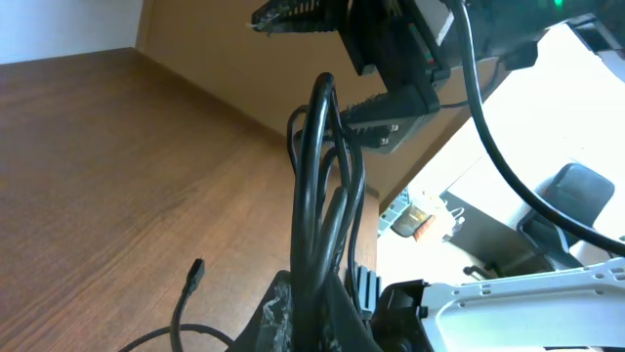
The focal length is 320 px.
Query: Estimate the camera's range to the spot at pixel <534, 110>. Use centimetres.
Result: 207.6 centimetres
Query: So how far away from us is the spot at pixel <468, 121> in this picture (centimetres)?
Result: 78.7 centimetres
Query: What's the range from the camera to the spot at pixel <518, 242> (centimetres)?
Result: 265.4 centimetres
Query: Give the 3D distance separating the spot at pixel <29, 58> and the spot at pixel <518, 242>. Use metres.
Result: 3.162 metres
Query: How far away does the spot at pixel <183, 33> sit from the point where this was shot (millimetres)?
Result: 844 millimetres
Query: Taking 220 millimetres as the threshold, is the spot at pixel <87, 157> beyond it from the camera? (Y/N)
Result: Y
